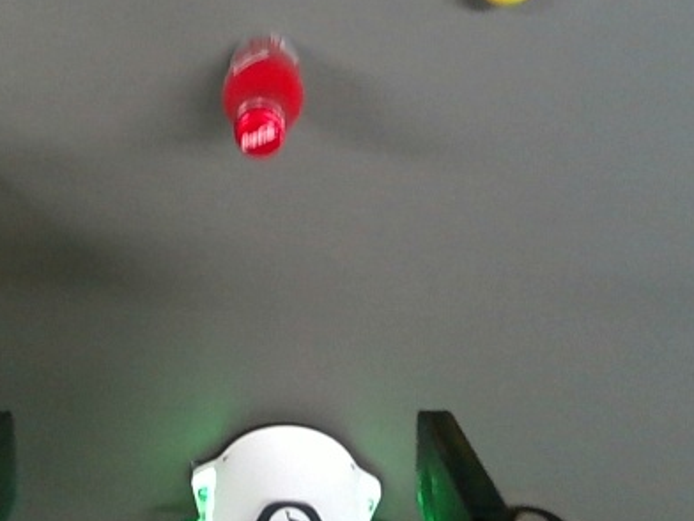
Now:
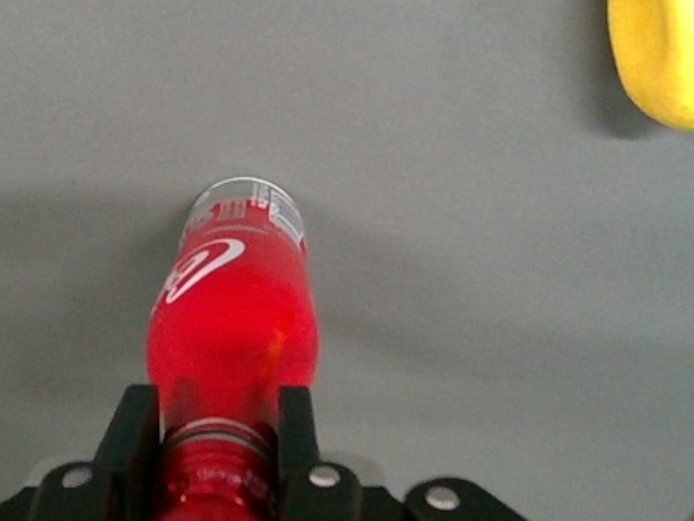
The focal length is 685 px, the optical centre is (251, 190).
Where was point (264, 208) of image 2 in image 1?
[278, 42]
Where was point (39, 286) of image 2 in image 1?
[141, 94]
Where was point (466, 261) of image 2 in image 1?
[386, 83]
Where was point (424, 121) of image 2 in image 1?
out of view
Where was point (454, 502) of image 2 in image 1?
on the gripper
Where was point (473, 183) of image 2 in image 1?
[391, 36]
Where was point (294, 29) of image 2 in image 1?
out of view
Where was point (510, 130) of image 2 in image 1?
[412, 5]
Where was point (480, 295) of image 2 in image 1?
[394, 103]
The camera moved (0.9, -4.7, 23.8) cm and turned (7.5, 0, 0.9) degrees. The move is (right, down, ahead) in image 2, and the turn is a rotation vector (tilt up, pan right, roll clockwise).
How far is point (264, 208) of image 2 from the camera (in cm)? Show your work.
Match in image 1: (278, 42)
Lens distortion: small
Corrected for the turn = (278, 42) rotated by (-7.5, 0, -0.9) degrees = (276, 133)
Parallax in y = 133 - 208 = -75 px
Pixels from centre = 133 - 190 = -57 px
Depth = (focal length · move down - pixels from centre · move ahead) / parallax = (685 · (-4.7) - (-57) · 23.8) / (-75) = (-3219.5 - (-1356.6)) / (-75) = -1862.9 / (-75) = 24.8 cm
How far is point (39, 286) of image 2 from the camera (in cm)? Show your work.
Match in image 1: (141, 94)
Lens distortion: small
Corrected for the turn = (141, 94) rotated by (-7.5, 0, -0.9) degrees = (141, 186)
Parallax in x = 141 - 39 = 102 px
Pixels from centre = 141 - 251 = -110 px
Depth = (focal length · move right - pixels from centre · move ahead) / parallax = (685 · 0.9 - (-110) · 23.8) / 102 = (616.5 - (-2618)) / 102 = 3234.5 / 102 = 31.7 cm
